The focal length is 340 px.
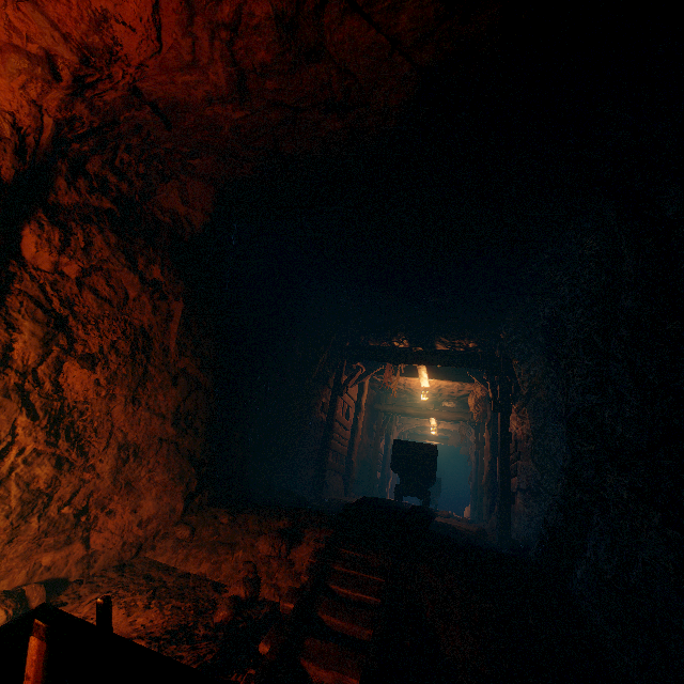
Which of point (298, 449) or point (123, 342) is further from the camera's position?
point (298, 449)

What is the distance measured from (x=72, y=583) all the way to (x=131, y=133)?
4441mm

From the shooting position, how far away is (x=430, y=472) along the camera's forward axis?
308 inches

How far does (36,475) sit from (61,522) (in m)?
0.57

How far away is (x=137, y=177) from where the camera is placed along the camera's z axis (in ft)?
11.9

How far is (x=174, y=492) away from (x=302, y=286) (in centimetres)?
445

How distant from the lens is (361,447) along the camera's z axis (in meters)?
14.4

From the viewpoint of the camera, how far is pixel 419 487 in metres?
7.91

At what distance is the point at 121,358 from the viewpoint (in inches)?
149

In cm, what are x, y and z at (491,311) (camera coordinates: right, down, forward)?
(326, -67, 748)

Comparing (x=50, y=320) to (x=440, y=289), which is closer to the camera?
(x=50, y=320)

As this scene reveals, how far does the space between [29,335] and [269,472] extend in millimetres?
5829

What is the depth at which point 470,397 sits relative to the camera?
10883mm

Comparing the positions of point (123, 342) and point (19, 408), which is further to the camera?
point (123, 342)

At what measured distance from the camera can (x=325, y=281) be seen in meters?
7.55

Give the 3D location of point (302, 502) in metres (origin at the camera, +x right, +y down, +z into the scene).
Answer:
(-0.76, 3.12, 6.63)

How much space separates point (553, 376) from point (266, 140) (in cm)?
543

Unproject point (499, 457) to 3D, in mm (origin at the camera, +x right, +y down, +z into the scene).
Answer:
(3482, 2562, 7555)

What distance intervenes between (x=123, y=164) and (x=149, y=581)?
13.9 ft

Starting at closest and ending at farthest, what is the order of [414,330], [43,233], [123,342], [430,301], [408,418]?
[43,233] < [123,342] < [430,301] < [414,330] < [408,418]

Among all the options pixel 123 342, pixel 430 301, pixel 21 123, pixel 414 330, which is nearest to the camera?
pixel 21 123

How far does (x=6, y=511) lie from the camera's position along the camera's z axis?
3.07 metres

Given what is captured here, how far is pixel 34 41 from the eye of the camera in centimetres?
204
